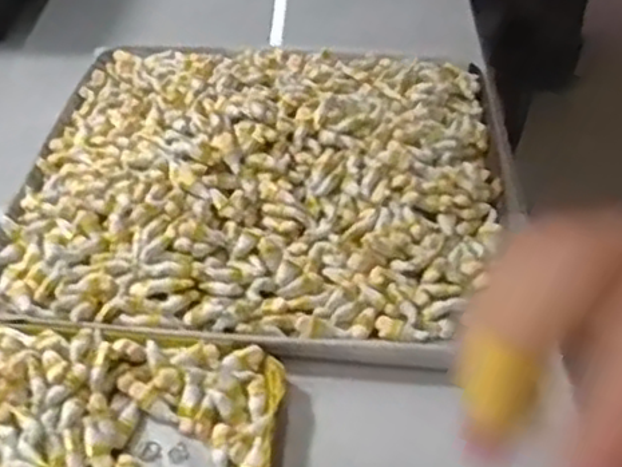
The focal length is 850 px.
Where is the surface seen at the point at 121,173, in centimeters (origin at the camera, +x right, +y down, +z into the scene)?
(-9.4, -3.0, 41.3)

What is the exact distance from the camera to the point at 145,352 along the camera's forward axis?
1.123ft

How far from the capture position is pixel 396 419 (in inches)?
13.43

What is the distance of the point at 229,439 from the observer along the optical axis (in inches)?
12.63

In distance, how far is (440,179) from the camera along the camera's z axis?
414 millimetres

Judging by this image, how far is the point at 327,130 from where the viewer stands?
433mm

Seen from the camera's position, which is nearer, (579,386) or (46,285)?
(579,386)

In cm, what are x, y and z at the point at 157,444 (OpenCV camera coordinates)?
(-5.9, 8.1, 32.6)

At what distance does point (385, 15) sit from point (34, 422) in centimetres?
43.7

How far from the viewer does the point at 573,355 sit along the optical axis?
16.9cm

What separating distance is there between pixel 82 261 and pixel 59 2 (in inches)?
15.34

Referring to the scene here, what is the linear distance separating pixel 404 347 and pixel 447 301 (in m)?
0.031

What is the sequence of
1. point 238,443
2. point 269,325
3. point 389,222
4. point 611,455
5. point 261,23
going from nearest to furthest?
point 611,455 → point 238,443 → point 269,325 → point 389,222 → point 261,23

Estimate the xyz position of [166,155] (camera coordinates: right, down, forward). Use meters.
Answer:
(-0.073, -0.039, 0.419)

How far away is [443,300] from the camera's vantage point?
369 millimetres

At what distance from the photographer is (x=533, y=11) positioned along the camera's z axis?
159.9cm

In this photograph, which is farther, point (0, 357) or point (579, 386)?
point (0, 357)

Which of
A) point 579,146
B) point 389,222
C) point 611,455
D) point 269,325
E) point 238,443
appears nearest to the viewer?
point 611,455

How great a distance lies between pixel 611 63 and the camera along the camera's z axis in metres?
2.190

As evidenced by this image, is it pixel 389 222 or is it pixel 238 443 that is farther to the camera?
pixel 389 222

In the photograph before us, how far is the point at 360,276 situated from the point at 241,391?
0.077 meters

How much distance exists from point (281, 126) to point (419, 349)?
142mm

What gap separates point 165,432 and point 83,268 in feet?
0.291
